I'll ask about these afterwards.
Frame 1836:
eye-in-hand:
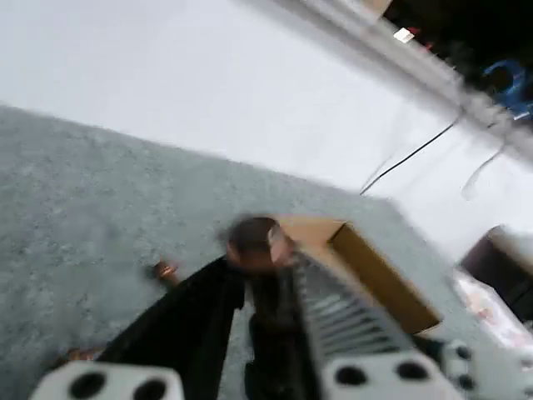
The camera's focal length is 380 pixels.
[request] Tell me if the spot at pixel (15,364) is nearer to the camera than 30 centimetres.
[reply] yes
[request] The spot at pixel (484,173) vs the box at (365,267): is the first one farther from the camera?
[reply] yes
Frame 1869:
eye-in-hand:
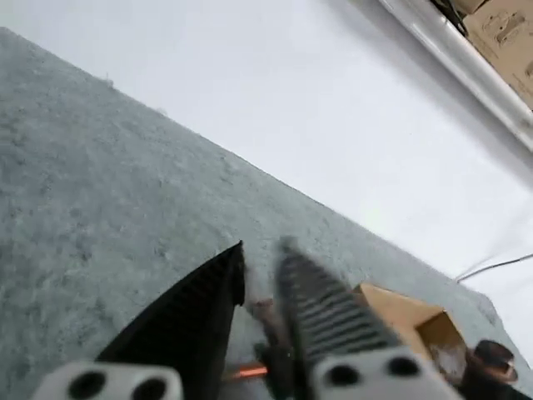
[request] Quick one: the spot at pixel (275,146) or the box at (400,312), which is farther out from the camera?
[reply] the spot at pixel (275,146)
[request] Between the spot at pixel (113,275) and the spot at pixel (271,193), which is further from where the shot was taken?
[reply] the spot at pixel (271,193)
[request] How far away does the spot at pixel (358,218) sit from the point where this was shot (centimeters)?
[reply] 57.3 centimetres
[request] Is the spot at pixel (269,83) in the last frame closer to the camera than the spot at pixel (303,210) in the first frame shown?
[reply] yes
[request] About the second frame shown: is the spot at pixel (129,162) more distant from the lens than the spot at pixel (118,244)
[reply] yes
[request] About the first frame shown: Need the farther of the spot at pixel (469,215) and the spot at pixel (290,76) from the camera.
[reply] the spot at pixel (469,215)
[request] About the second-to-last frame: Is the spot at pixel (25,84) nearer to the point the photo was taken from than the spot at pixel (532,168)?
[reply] yes
